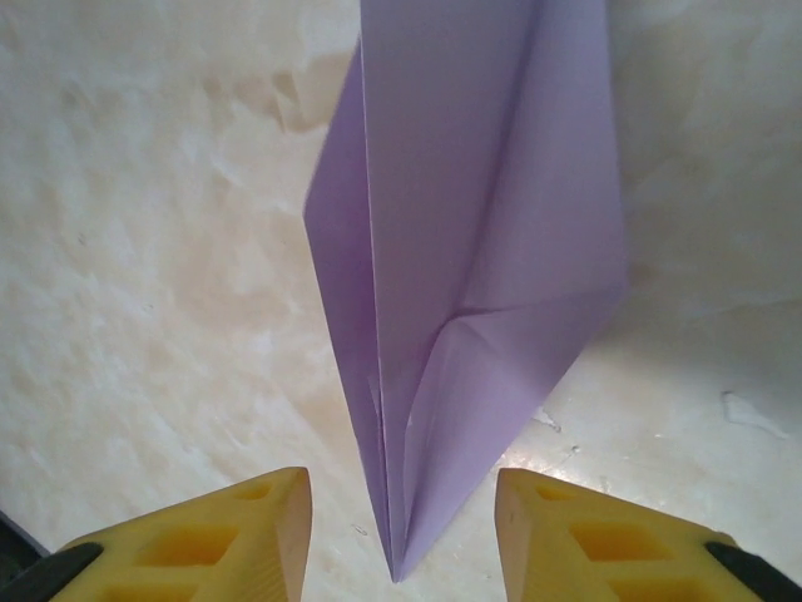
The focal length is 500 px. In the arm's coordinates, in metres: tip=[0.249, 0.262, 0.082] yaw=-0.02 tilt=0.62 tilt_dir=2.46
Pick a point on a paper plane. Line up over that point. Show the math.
Paper plane: pixel (470, 226)
Going straight down, the gripper lands at: (506, 407)
Error right in the picture ≈ -0.008 m
Error up in the picture ≈ 0.054 m
Picture right, in the arm's axes = (cos(yaw), sin(yaw)) = (cos(-0.02), sin(-0.02)) = (1.000, -0.020)
Picture up, in the arm's axes = (-sin(yaw), cos(yaw)) = (0.020, 1.000)
Move = error right × picture right + error up × picture up = -0.008 × (1.000, -0.020) + 0.054 × (0.020, 1.000) = (-0.007, 0.054) m
Goal = tip + move = (0.249, 0.262) + (-0.007, 0.054) = (0.242, 0.316) m
Length of the move = √((-0.007)² + 0.054²) = 0.054 m
Lined up to begin with (within 0.02 m)? 0.054 ≥ 0.02, so no
